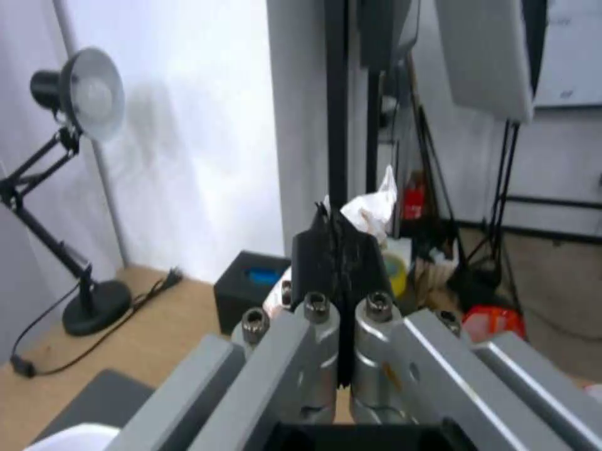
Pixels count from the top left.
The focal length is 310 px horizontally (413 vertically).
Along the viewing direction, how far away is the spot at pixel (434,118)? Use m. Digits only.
2.63

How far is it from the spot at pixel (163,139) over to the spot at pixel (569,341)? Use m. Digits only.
2.18

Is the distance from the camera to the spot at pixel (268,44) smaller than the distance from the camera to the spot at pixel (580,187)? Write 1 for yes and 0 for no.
1

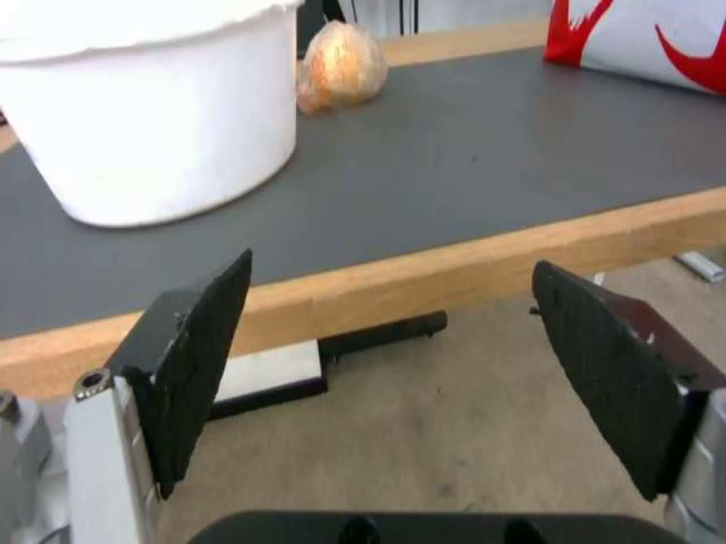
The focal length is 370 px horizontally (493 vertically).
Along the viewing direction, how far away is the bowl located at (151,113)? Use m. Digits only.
0.22

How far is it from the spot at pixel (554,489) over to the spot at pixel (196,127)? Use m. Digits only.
0.98

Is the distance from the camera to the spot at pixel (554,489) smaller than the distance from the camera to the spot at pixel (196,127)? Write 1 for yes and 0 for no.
0

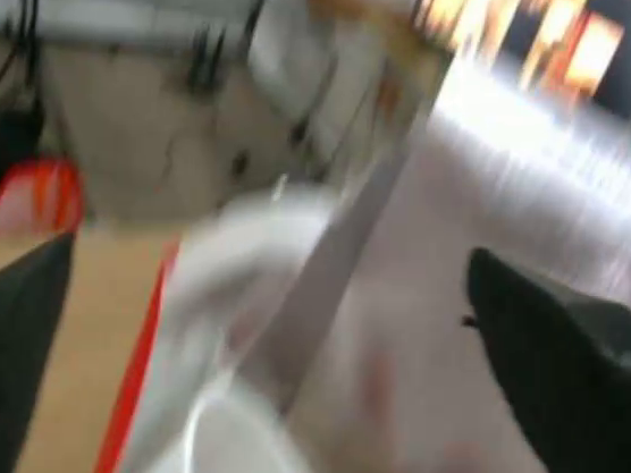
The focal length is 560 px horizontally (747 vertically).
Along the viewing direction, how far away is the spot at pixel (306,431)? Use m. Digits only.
0.43

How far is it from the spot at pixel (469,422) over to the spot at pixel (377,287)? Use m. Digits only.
0.09

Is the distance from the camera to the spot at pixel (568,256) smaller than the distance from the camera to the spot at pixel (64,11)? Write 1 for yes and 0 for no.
1

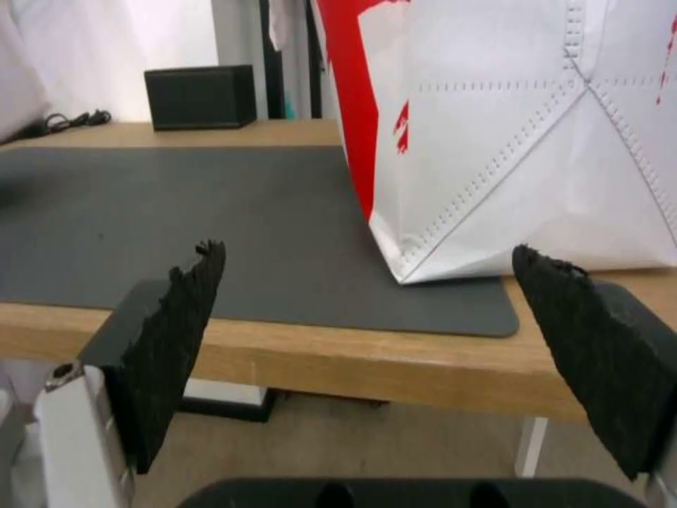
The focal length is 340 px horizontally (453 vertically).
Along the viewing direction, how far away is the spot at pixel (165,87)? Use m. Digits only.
0.74

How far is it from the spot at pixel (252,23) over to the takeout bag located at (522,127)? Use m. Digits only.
0.93

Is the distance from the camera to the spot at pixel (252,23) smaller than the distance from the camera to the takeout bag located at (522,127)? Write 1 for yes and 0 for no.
0

